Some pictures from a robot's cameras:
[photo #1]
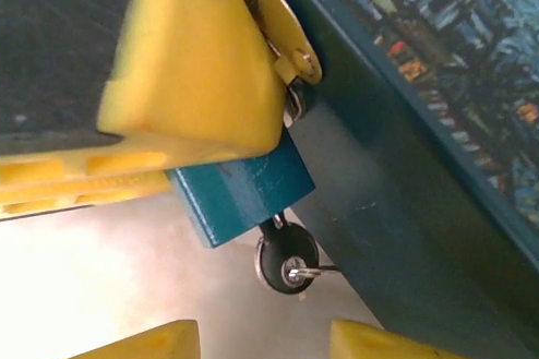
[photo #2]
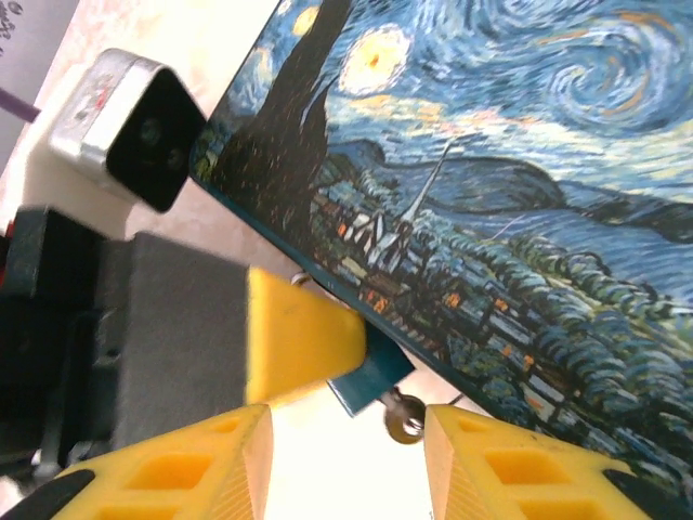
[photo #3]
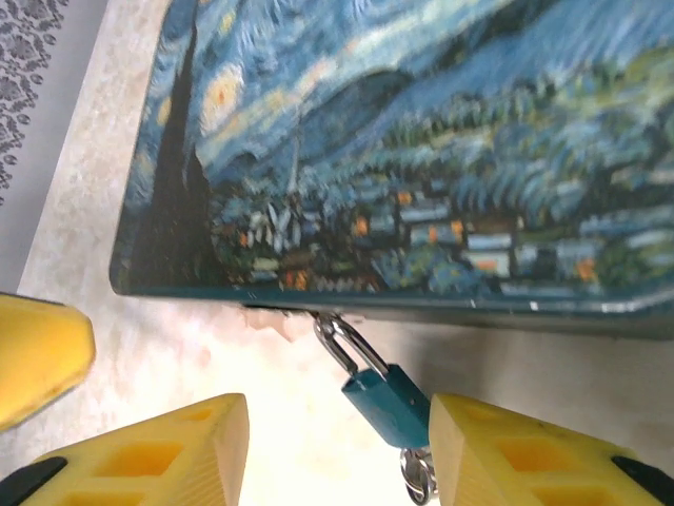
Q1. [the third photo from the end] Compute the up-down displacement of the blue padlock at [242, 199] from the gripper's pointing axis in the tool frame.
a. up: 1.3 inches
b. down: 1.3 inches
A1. a

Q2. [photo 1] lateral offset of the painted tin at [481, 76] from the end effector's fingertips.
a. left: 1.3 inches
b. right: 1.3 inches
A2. b

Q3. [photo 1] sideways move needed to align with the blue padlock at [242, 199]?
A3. Left: 0.2 inches

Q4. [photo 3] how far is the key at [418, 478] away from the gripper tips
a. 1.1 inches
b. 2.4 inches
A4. b

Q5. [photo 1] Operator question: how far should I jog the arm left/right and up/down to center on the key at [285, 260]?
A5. Right: 0.2 inches / up: 0.6 inches

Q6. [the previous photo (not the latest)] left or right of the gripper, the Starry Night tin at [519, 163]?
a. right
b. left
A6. a

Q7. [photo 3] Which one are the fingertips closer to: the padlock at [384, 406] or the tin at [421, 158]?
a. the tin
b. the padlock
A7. b

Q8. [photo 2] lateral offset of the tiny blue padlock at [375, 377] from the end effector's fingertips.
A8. Right: 0.3 inches

